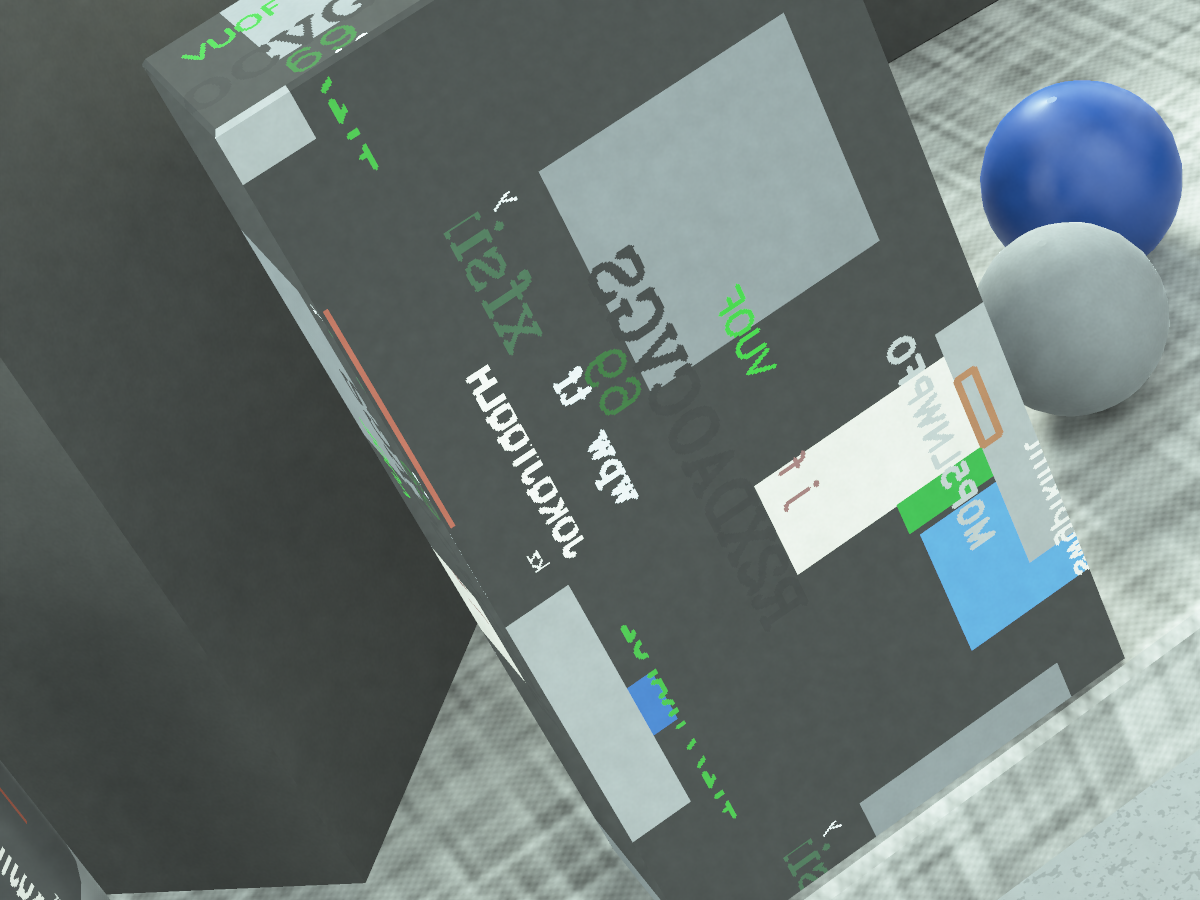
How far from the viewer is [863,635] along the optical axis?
43.1 cm

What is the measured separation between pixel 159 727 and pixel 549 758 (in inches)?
3.11

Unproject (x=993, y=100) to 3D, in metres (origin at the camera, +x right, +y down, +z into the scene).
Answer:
(0.099, -0.088, 0.627)

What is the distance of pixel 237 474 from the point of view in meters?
0.48

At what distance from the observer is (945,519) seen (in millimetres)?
428

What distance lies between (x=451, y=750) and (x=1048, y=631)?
0.14 metres

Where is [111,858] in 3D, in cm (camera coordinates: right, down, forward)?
(-10.2, 8.5, 51.9)

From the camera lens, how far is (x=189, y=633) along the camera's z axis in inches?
18.08

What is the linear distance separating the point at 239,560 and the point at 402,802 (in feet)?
0.23

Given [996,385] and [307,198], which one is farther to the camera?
[996,385]

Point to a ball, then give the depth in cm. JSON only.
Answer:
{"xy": [1076, 316], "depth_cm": 49.3}

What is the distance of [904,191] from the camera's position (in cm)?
39.7

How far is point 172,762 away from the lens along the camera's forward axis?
489 mm

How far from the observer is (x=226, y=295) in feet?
1.58

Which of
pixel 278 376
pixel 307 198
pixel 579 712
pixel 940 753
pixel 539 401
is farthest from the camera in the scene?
pixel 278 376

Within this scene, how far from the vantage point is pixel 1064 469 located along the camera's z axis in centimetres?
50.9

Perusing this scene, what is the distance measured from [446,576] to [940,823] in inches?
5.33

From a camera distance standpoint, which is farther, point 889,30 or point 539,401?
point 889,30
